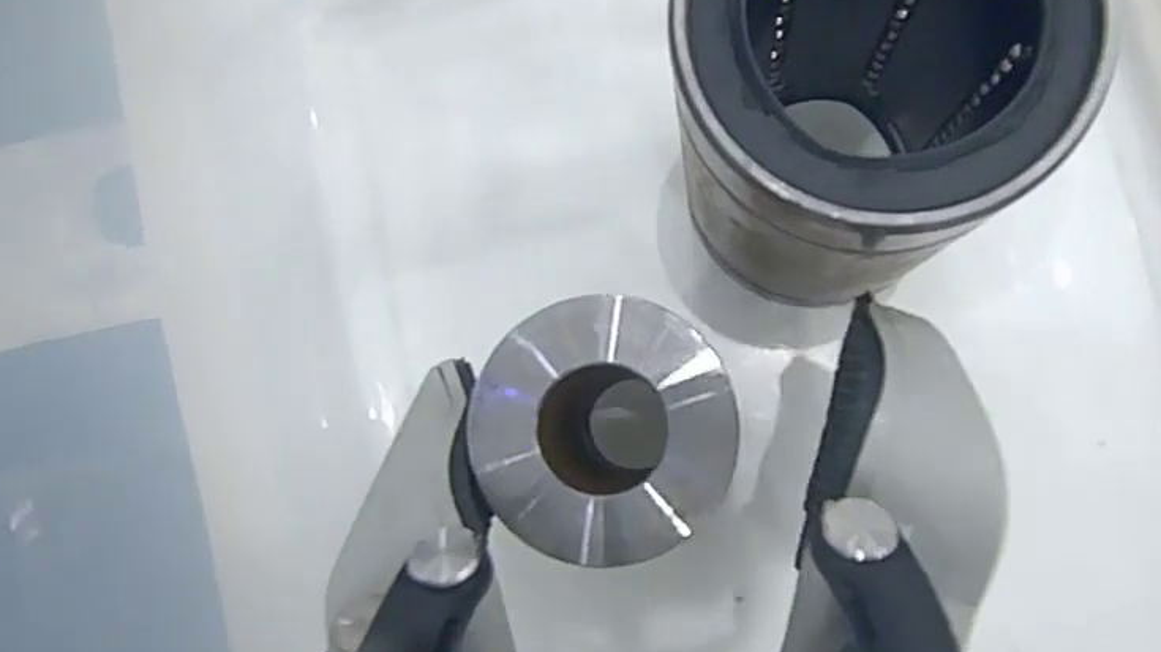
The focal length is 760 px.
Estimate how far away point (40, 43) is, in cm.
16.7
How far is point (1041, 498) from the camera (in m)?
0.148
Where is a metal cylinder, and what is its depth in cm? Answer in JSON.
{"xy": [886, 27], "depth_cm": 11.6}
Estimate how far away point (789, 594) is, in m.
0.151
